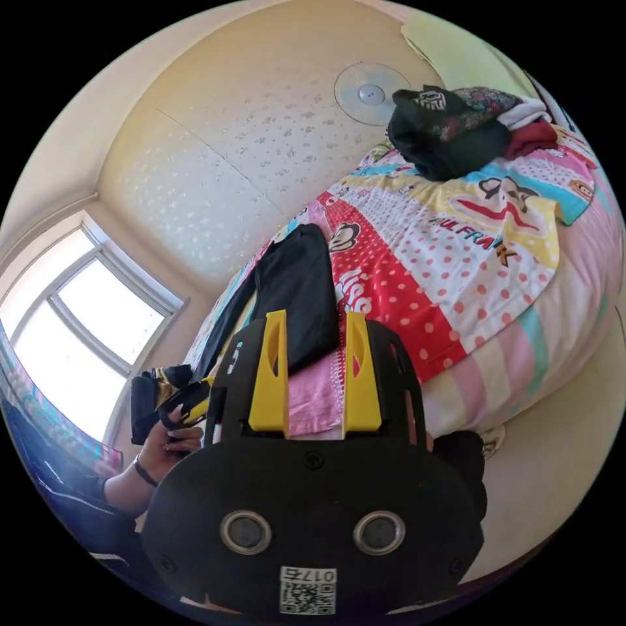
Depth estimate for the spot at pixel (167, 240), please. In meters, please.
1.589 metres
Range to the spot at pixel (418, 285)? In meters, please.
0.203 metres
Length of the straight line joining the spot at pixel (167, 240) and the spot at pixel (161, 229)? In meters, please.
0.159 metres
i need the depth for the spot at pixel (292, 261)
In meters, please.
0.615 metres
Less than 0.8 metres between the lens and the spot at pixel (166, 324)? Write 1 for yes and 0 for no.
0
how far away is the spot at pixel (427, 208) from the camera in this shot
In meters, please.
0.297 metres
